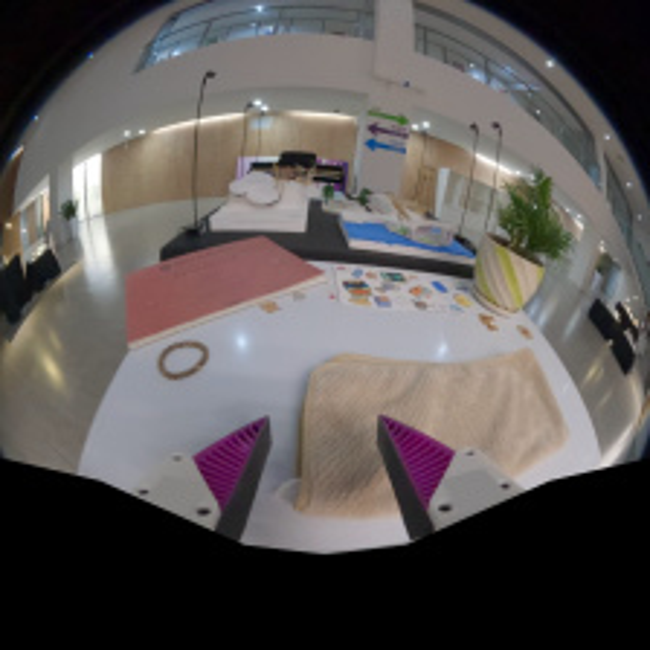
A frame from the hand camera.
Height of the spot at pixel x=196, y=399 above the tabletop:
0.0 inches
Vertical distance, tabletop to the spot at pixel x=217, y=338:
0.0 inches
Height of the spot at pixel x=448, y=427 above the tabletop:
0.8 inches
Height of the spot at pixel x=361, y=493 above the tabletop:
0.9 inches
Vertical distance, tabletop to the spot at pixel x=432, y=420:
0.9 inches
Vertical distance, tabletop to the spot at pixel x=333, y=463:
1.1 inches
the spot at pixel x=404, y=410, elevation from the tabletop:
0.9 inches
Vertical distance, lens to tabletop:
9.3 inches
